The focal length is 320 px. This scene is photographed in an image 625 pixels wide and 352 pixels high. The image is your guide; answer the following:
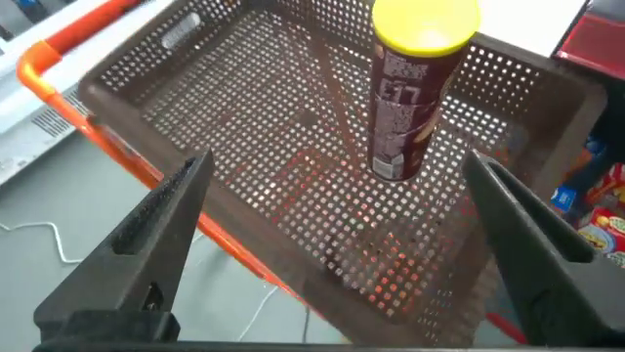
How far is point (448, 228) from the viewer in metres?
0.379

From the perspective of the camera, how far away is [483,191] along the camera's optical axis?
110 millimetres

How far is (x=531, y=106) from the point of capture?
387mm

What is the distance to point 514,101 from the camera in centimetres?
40.0

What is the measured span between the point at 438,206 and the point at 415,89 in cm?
17.8

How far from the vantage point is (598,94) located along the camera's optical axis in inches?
12.91

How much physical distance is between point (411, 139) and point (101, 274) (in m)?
0.310

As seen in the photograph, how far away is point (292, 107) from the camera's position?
1.531ft

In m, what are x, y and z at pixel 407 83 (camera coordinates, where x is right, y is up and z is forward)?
(0.081, 0.082, 0.269)

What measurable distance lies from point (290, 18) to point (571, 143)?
1.364 ft

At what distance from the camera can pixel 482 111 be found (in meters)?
0.425

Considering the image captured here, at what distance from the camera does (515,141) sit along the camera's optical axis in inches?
15.97

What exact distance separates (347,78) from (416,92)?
21.3cm

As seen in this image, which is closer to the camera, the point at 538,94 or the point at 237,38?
the point at 538,94

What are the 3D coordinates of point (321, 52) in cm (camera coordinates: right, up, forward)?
(1.5, 19.6, 48.8)

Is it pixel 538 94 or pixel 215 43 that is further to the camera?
pixel 215 43
